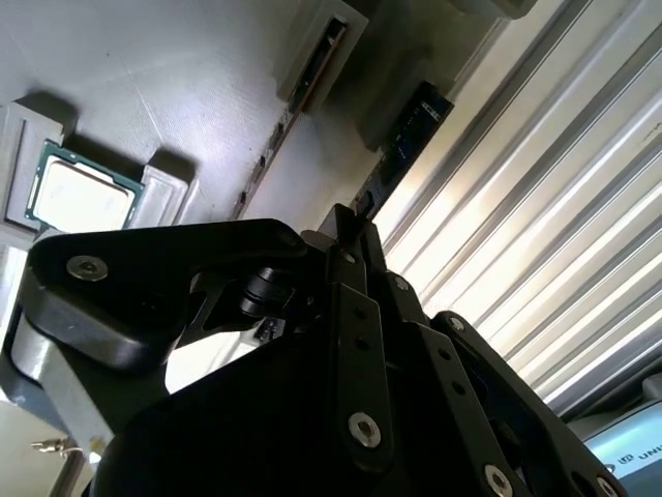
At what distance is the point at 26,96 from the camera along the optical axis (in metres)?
0.147

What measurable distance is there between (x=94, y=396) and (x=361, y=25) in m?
0.121

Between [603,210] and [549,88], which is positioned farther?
[603,210]

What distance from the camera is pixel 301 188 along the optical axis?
0.179 meters

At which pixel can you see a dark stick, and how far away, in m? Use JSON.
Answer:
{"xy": [411, 123], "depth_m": 0.141}

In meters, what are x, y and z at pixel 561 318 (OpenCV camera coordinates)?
(0.138, 0.042, 0.243)

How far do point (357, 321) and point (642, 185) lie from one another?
0.189m

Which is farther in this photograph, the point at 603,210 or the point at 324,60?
the point at 603,210

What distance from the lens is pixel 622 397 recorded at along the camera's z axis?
29.0 centimetres

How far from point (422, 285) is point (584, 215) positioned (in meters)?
0.088

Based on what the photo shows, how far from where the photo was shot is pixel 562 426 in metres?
0.089

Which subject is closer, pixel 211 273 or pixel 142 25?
pixel 211 273

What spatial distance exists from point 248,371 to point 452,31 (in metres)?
0.141

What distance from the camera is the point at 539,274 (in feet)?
0.732

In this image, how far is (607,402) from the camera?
292 mm

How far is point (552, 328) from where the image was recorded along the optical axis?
0.247 metres

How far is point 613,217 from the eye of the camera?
207 mm

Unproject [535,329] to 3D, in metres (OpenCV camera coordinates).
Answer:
(0.125, 0.050, 0.247)
